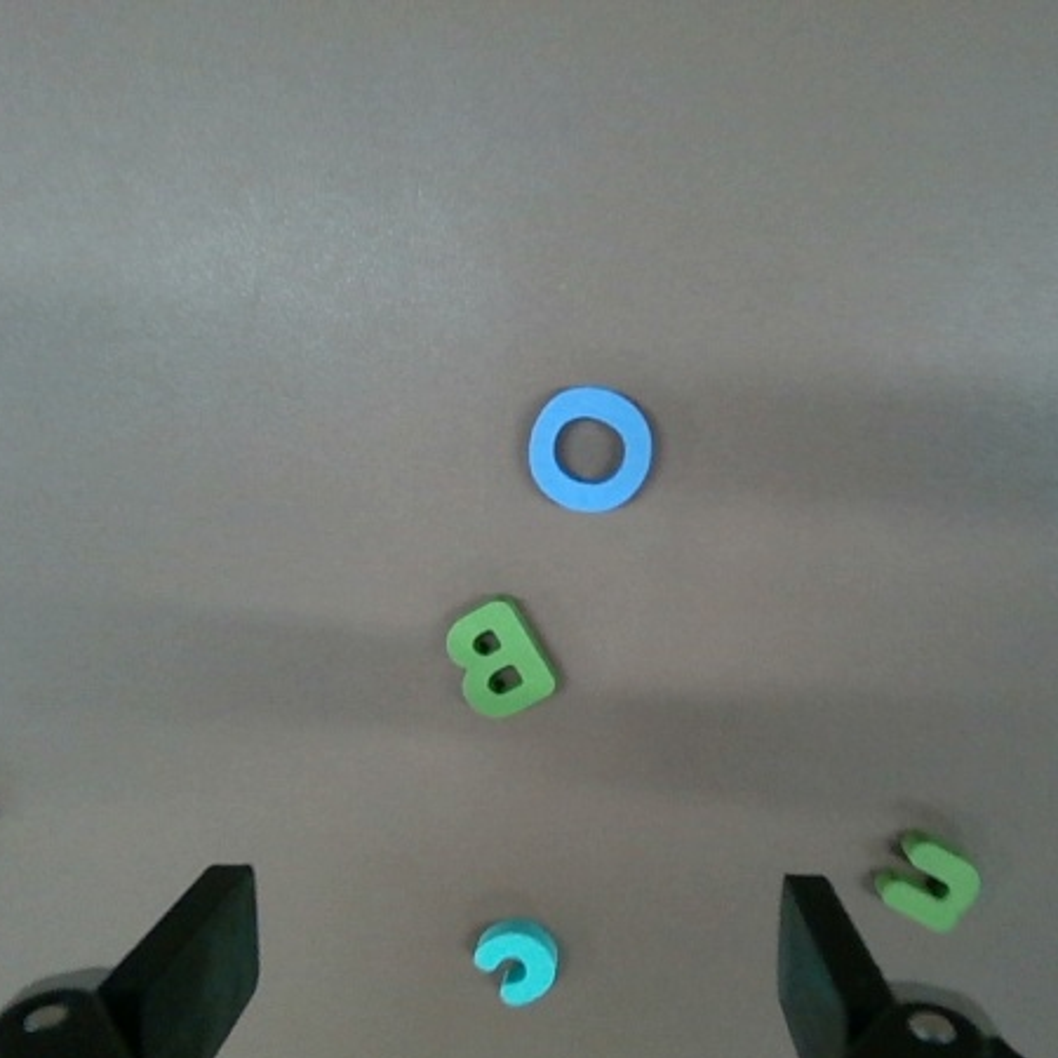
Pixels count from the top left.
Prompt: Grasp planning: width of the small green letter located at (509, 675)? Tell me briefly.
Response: About 0.024 m, judging by the image.

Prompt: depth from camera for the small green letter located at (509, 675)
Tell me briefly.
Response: About 0.264 m from the camera.

